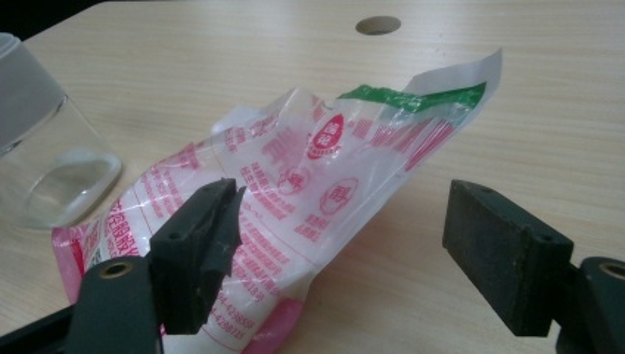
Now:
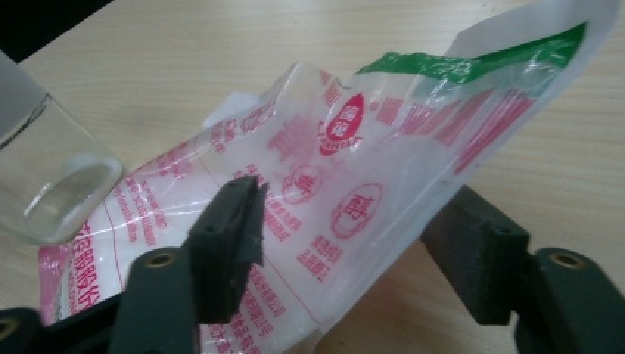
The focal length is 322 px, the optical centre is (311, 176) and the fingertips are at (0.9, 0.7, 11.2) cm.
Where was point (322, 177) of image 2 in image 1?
[310, 175]
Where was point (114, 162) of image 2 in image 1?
[114, 159]
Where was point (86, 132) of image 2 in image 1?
[92, 129]
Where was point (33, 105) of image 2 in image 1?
[54, 104]
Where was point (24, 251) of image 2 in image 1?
[22, 235]
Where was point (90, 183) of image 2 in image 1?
[90, 177]
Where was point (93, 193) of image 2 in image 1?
[93, 187]
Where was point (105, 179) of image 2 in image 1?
[105, 174]
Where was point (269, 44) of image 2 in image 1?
[256, 64]
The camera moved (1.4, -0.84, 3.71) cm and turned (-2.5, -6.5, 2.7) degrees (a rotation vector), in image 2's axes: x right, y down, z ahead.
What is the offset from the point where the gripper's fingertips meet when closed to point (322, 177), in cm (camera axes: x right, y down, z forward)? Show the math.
Match in image 1: (310, 175)
Lens distortion: small
With the camera's turn undone = (310, 175) rotated by (2.5, 6.5, -2.7) degrees = (346, 160)
Shift in x = 346 - 322 = 24 px
Pixels from centre = 346 - 311 = 35 px
Depth = (focal length × move right - pixels from centre × move ahead) / shift = (322 × 1.4 - 35 × 3.71) / 24 = (450.8 - 129.85) / 24 = 320.95 / 24 = 13.4 cm
Right of the camera = (x - centre x) × depth / focal length = (322 - 311) × 13.4 / 322 = 0.5 cm
Down from the camera = (y - centre y) × depth / focal length = (177 - 176) × 13.4 / 322 = 0.0 cm
From the fingertips = (right, down, depth) - fingertips = (0.5, 0.0, 13.4) - (0.9, 0.7, 11.2) = (-0.4, -0.7, 2.2) cm
Is that point where the fingertips would close? no
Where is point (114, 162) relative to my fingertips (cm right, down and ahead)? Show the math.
Match in image 1: (114, 159)
Lens distortion: small
With the camera's turn undone = (114, 159) rotated by (2.5, 6.5, -2.7) degrees = (160, 154)
Shift in x = 160 - 114 = 46 px
Pixels from centre = 160 - 311 = -151 px
Depth = (focal length × move right - pixels from centre × move ahead) / shift = (322 × 1.4 - (-151) × 3.71) / 46 = (450.8 - (-560.21)) / 46 = 1011.01 / 46 = 22.0 cm
Right of the camera = (x - centre x) × depth / focal length = (114 - 311) × 22.0 / 322 = -13.5 cm
Down from the camera = (y - centre y) × depth / focal length = (162 - 176) × 22.0 / 322 = -1.0 cm
From the fingertips = (right, down, depth) - fingertips = (-13.5, -1.0, 22.0) - (0.9, 0.7, 11.2) = (-14.4, -1.7, 10.8) cm
Is that point where the fingertips would close? no
